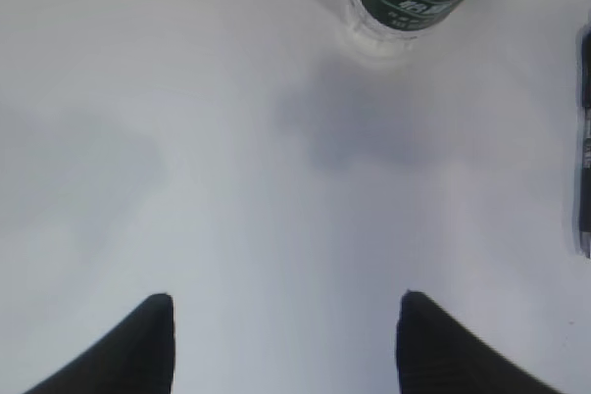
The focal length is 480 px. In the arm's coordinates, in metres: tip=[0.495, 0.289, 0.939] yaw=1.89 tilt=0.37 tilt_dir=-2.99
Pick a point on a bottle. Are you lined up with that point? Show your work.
Bottle: pixel (389, 15)
Spot straight below the gripper: (264, 253)
Offset right in the picture ≈ 0.061 m
Offset up in the picture ≈ 0.126 m
Picture right, in the arm's axes = (cos(yaw), sin(yaw)) = (cos(1.89), sin(1.89)) = (-0.314, 0.949)
Picture up, in the arm's axes = (-sin(yaw), cos(yaw)) = (-0.949, -0.314)
Move = offset right × picture right + offset up × picture up = 0.061 × (-0.314, 0.949) + 0.126 × (-0.949, -0.314) = (-0.139, 0.018) m
Goal = tip + move = (0.495, 0.289) + (-0.139, 0.018) = (0.356, 0.307) m
Distance to move = √((-0.139)² + 0.018²) = 0.140 m
Lined up (within 0.02 m)? 0.140 ≥ 0.02, so no
